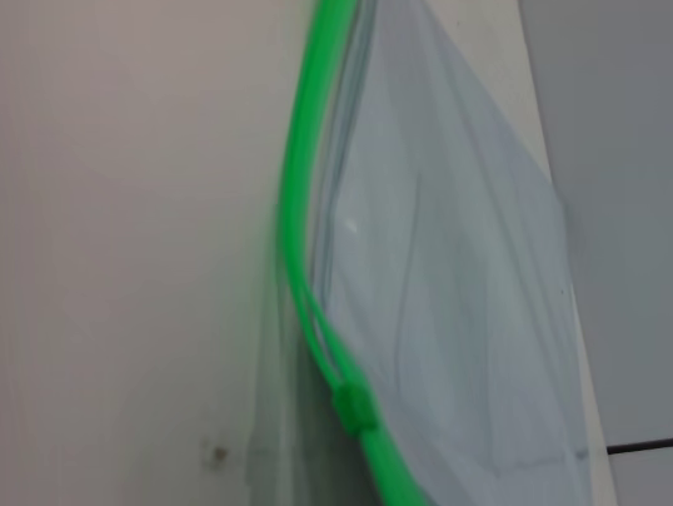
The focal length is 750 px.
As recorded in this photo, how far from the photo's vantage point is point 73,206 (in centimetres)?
14.8

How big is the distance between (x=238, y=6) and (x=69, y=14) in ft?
0.192

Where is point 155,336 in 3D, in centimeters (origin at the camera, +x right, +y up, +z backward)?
(-3.7, -1.7, -15.6)

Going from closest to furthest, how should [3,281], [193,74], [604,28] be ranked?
[3,281] → [193,74] → [604,28]

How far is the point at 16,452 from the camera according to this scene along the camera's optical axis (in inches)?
4.97

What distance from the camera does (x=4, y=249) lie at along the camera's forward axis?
13.4 cm

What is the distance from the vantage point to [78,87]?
0.156 metres

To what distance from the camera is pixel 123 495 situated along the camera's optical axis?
141 millimetres

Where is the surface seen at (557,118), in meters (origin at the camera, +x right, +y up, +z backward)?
(0.135, 0.082, -0.462)

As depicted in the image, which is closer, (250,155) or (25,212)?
(25,212)

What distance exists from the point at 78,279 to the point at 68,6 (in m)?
0.057

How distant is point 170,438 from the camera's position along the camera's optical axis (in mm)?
153

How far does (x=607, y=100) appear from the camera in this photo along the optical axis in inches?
17.61

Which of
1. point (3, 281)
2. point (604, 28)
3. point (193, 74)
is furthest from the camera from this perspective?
point (604, 28)

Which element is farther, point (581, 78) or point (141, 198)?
point (581, 78)

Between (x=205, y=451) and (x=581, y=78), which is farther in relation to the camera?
(x=581, y=78)

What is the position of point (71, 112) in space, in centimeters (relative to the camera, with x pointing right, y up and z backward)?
(-5.2, 2.8, -15.3)

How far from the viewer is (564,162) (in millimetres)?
455

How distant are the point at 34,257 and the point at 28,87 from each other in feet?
0.108

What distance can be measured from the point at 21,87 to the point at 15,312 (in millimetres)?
43

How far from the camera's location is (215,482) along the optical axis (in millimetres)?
160
